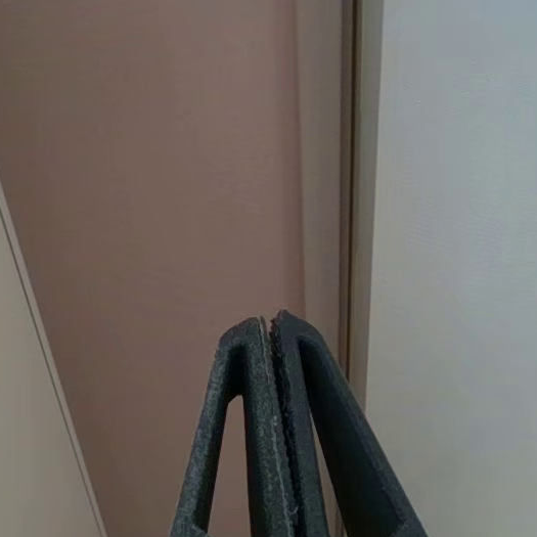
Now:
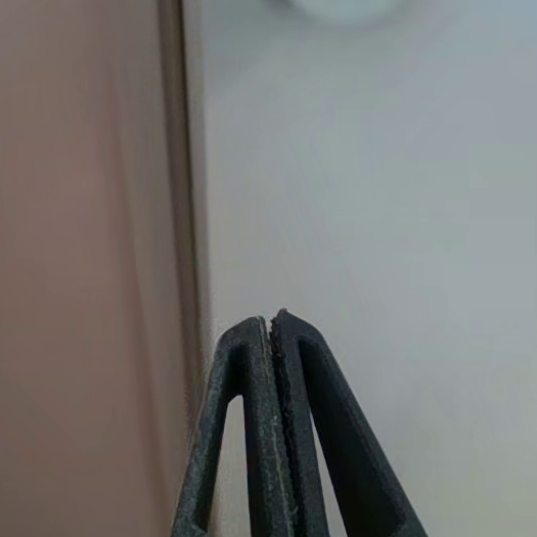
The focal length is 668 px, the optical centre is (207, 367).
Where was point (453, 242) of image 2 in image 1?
out of view
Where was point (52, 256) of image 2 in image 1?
[225, 135]
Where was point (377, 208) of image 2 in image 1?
out of view
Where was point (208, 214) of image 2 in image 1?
[388, 71]
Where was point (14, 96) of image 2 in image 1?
out of view
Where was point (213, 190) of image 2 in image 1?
[396, 43]
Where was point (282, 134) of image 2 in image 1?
out of view
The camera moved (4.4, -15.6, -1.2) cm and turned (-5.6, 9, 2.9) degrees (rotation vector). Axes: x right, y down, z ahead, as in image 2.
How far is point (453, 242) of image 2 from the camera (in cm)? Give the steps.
Match in image 1: out of view, so can't triangulate
Estimated depth ≈ 55.8 cm
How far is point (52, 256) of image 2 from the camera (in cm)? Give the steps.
Match in image 1: (225, 135)
Lens distortion: small
Corrected for the turn = (225, 135) rotated by (5.6, -9, -2.9) degrees = (104, 58)
Shift in y = 58 − 256 = -198 px
Pixels from centre = 58 − 367 = -309 px
Depth = (focal length × move down − pixels from centre × move ahead) ÷ shift = (668 × (-15.6) − (-309) × (-1.2)) ÷ (-198) = (-10420.8 − 370.8) ÷ (-198) = -10791.6 ÷ (-198) = 54.5 cm
